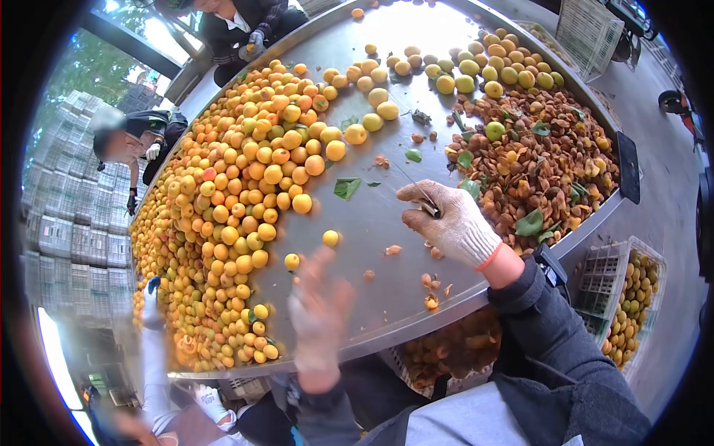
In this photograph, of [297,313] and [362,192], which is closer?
[297,313]

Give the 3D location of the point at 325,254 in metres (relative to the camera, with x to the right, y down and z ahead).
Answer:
(-0.054, 0.038, 0.292)

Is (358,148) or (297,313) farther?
(358,148)

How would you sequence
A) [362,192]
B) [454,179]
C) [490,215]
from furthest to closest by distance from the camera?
[362,192], [454,179], [490,215]

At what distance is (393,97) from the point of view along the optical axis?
492 mm

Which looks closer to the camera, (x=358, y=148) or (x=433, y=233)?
(x=433, y=233)

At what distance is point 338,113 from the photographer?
0.530 meters

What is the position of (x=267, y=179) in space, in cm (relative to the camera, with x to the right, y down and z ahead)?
(-23.1, -10.7, 48.9)

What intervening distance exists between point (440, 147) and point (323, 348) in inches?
16.44

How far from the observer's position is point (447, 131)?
43.9 cm

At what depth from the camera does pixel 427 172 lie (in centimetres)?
43.7

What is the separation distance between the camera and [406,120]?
0.468m

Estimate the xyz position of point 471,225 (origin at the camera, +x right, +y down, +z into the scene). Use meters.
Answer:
(0.115, 0.000, 0.235)

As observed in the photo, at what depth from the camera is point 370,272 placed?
16.83 inches

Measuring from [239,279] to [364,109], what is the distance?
52.7cm

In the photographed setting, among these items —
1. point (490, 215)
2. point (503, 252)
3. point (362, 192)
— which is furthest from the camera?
point (362, 192)

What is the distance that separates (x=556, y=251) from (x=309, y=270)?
37.1cm

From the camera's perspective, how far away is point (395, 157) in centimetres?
45.8

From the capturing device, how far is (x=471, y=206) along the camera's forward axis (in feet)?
0.819

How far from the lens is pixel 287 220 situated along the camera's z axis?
52.2 cm

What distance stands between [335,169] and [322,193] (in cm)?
6.1

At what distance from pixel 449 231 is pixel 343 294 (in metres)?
0.141

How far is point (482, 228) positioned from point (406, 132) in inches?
12.02
